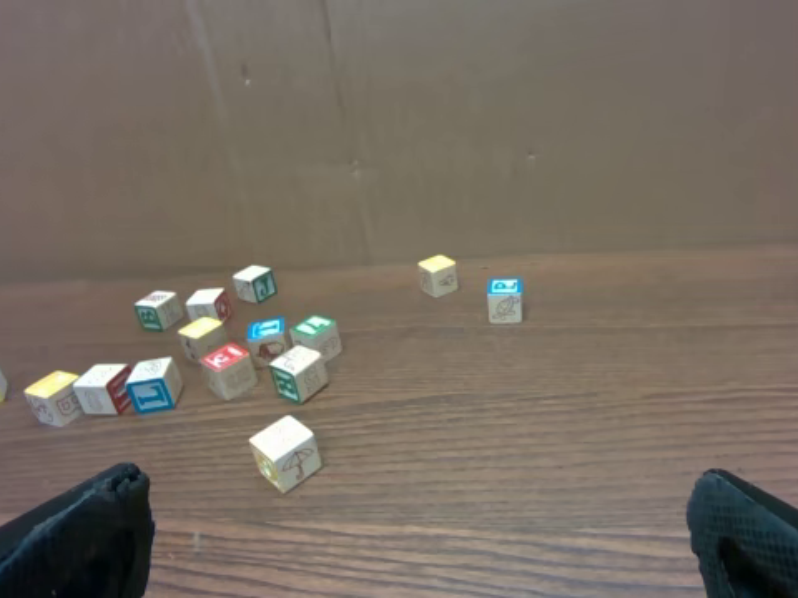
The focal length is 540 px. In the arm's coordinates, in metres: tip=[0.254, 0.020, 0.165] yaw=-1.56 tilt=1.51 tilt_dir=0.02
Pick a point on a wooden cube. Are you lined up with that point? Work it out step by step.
Wooden cube: pixel (50, 392)
Where the gripper would land if lowered vertically: below the image
Error right in the image ≈ -0.316 m
Error up in the image ≈ 0.262 m
Image right, in the arm's axes = (cos(yaw), sin(yaw)) = (cos(-1.56), sin(-1.56)) = (0.011, -1.000)
Image up, in the arm's axes = (-sin(yaw), cos(yaw)) = (1.000, 0.011)
Move = error right · image right + error up · image up = -0.316 · (0.011, -1.000) + 0.262 · (1.000, 0.011) = (0.259, 0.319) m
Target = tip + move = (0.254, 0.020) + (0.259, 0.319) = (0.513, 0.339) m
Distance to move = √(0.259² + 0.319²) = 0.411 m
Lined up (within 0.02 m)? 0.411 ≥ 0.02, so no
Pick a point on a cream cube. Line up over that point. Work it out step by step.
Cream cube: pixel (228, 364)
Where the gripper would land if lowered vertically: below the image
Error right in the image ≈ -0.180 m
Error up in the image ≈ 0.282 m
Image right, in the arm's axes = (cos(yaw), sin(yaw)) = (cos(-1.56), sin(-1.56)) = (0.011, -1.000)
Image up, in the arm's axes = (-sin(yaw), cos(yaw)) = (1.000, 0.011)
Move = error right · image right + error up · image up = -0.180 · (0.011, -1.000) + 0.282 · (1.000, 0.011) = (0.280, 0.183) m
Target = tip + move = (0.254, 0.020) + (0.280, 0.183) = (0.534, 0.203) m
Distance to move = √(0.280² + 0.183²) = 0.334 m
Lined up already (within 0.02 m)? 0.334 ≥ 0.02, so no
